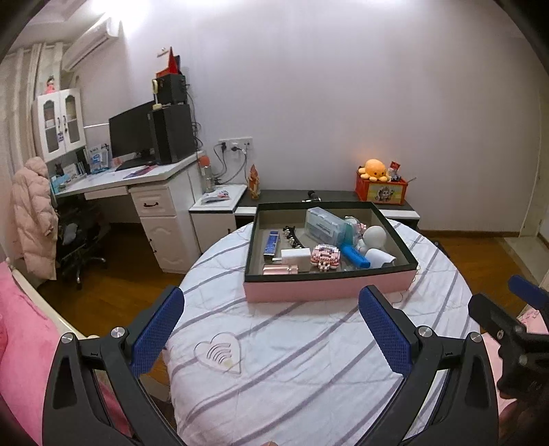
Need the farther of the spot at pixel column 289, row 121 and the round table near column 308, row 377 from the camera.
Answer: spot at pixel column 289, row 121
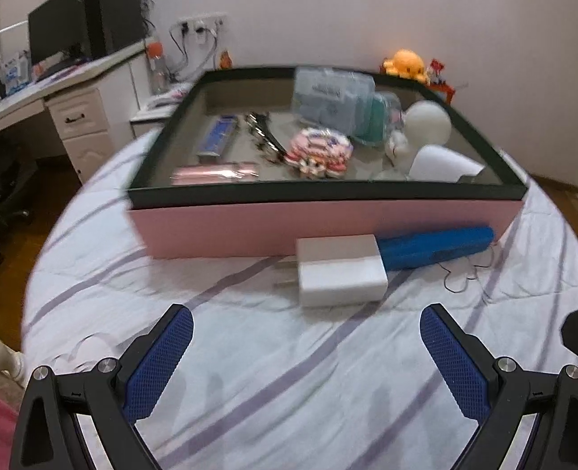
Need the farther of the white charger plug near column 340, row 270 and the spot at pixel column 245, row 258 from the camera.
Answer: spot at pixel column 245, row 258
